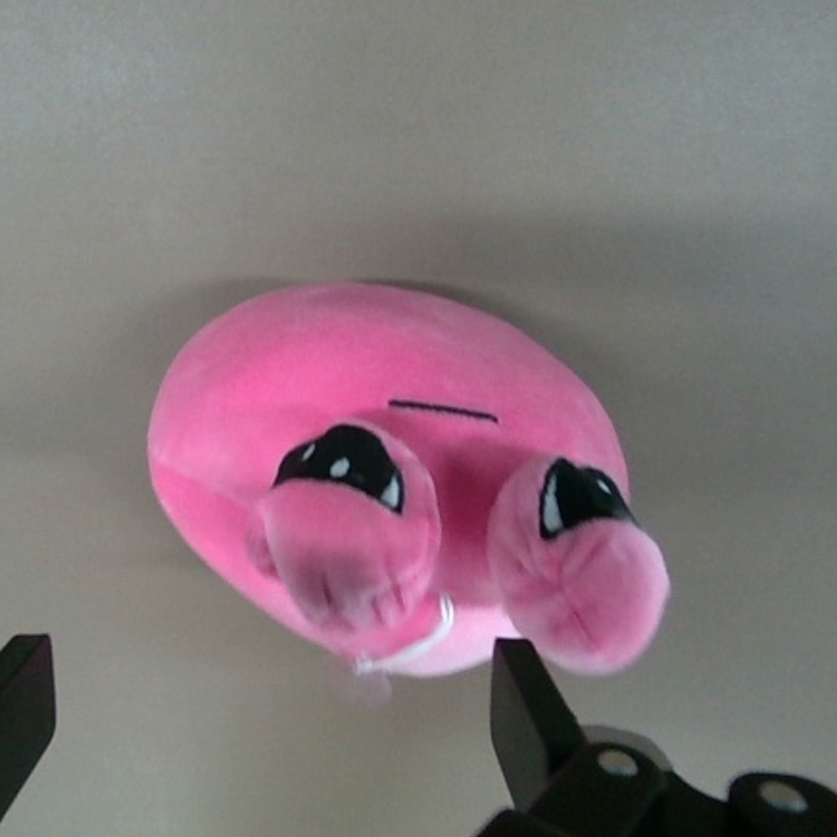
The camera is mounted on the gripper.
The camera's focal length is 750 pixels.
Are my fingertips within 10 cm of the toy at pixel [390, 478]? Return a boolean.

True

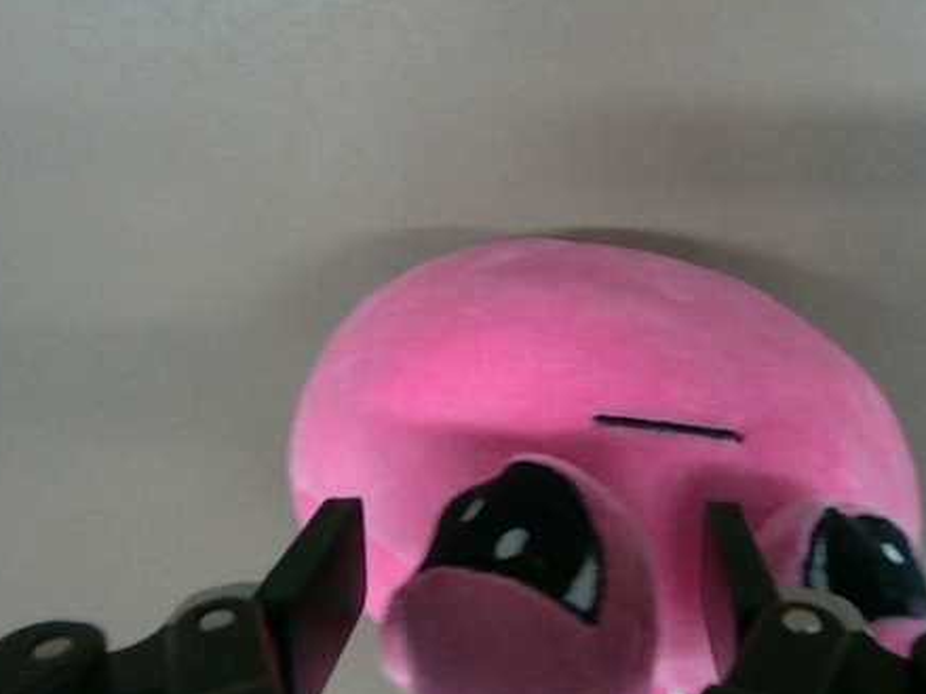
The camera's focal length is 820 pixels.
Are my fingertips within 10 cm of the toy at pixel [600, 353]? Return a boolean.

True

